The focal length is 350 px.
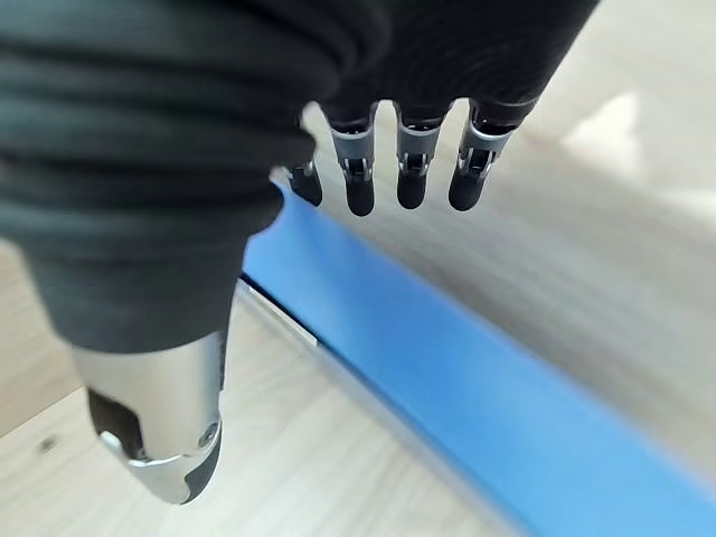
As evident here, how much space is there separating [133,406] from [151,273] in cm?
2.9

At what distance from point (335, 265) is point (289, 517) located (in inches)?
7.05

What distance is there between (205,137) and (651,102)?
0.195m

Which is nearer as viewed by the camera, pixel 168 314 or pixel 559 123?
pixel 168 314

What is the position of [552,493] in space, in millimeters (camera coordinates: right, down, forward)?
(67, 66, 111)

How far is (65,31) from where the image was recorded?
0.038 m

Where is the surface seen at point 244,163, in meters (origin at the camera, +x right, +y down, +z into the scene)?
(-0.015, -0.018, 0.054)

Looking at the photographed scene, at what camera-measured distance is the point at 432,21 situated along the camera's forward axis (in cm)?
6.2

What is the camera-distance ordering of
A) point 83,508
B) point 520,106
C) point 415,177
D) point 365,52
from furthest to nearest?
point 83,508
point 415,177
point 520,106
point 365,52

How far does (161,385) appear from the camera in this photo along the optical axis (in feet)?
0.206

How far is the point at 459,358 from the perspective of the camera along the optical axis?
12.1cm

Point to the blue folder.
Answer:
[470, 391]

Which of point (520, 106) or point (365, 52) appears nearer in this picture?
point (365, 52)

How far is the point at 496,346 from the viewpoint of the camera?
4.65 inches

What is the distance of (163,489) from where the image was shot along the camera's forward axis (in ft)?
0.278

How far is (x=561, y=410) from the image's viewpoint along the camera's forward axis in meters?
0.110

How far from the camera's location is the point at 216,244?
55 mm
